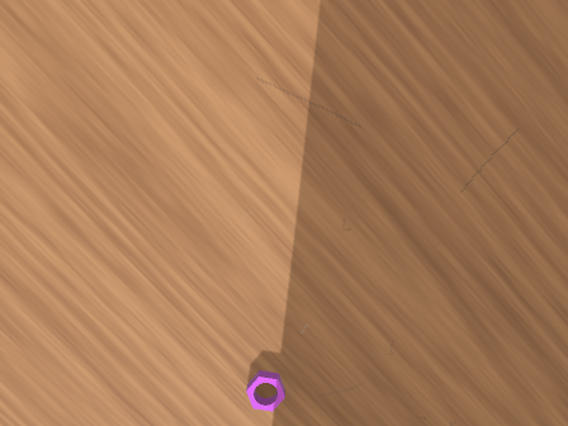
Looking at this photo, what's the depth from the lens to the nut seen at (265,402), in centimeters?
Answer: About 21.2 cm.
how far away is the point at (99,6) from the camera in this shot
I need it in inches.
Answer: Estimated at 7.8 in.
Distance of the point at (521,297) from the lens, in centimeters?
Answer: I'd estimate 20.9 cm.
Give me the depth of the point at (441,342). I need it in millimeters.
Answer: Approximately 212 mm.
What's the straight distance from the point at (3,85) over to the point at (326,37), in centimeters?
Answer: Roughly 8.6 cm.
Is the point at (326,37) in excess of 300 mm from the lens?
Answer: no
